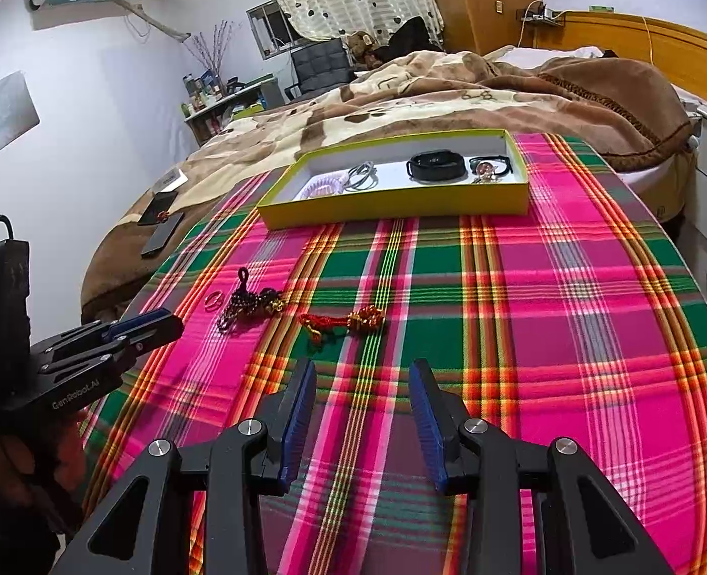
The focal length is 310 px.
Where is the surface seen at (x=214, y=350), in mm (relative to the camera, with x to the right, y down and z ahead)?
(-113, 51, 230)

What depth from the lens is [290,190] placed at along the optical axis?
15.30 inches

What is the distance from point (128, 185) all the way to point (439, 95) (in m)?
1.823

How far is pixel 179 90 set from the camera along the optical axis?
1.913 metres

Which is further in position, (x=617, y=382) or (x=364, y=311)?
(x=364, y=311)

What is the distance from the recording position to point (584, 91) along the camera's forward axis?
1.815 ft

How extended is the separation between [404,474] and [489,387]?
65mm

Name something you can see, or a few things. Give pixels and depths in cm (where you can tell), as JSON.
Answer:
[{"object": "dark bead bracelet", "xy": [247, 305]}, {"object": "yellow-rimmed tray", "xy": [392, 207], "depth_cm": 27.9}, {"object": "gold ring", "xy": [213, 300]}, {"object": "red knotted bracelet", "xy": [342, 324]}]

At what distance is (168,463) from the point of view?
59mm

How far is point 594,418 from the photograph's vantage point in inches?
4.46

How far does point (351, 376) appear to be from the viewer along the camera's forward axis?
0.596 ft

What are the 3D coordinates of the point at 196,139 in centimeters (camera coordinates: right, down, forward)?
(-133.0, -124.4, 215.5)

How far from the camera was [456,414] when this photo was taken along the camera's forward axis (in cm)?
8.3

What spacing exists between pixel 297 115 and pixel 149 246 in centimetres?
83.9

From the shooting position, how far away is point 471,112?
0.645 metres

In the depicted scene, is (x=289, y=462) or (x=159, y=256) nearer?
(x=289, y=462)

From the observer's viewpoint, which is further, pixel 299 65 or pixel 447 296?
pixel 299 65

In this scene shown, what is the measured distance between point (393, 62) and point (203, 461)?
1.621m
